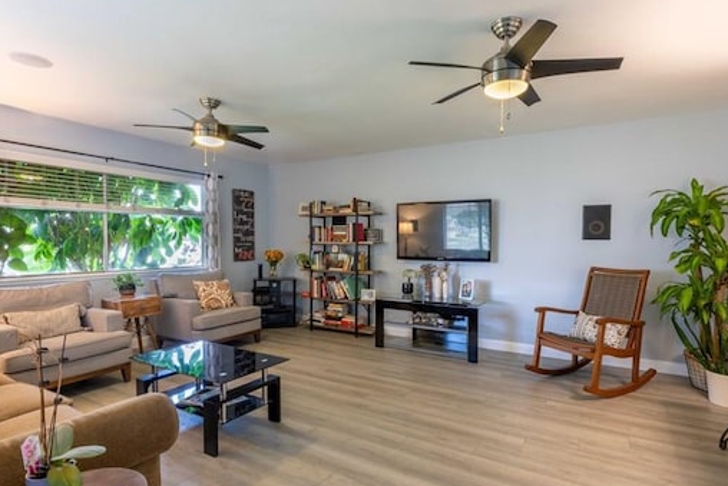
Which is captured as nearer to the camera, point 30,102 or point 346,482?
point 346,482

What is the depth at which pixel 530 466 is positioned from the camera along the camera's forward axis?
2117 mm

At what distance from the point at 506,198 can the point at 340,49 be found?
106 inches

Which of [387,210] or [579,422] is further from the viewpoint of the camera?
[387,210]

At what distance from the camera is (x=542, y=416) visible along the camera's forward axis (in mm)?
2733

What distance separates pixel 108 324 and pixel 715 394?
5.04m

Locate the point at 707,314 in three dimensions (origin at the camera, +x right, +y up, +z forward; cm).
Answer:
(269, -56, 291)

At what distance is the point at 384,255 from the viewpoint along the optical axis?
536 centimetres

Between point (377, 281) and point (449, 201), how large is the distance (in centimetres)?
149

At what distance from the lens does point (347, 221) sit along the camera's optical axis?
5658 mm

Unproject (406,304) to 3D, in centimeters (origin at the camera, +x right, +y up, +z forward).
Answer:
(49, -71, 449)

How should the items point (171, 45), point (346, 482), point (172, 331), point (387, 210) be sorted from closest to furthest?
point (346, 482), point (171, 45), point (172, 331), point (387, 210)

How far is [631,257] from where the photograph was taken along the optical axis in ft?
12.3

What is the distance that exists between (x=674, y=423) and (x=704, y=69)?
7.96 feet

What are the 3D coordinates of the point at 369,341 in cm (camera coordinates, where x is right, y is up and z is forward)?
(8, -124, 492)

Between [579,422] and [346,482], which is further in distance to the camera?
[579,422]

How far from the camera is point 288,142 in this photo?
4909 mm

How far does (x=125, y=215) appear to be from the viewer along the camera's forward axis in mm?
4819

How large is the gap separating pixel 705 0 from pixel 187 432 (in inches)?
150

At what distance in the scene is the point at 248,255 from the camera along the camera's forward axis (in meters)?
6.09

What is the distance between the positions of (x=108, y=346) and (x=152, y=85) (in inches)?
85.2

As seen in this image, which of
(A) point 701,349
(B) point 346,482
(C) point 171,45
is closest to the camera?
(B) point 346,482

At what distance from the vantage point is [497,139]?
4479mm
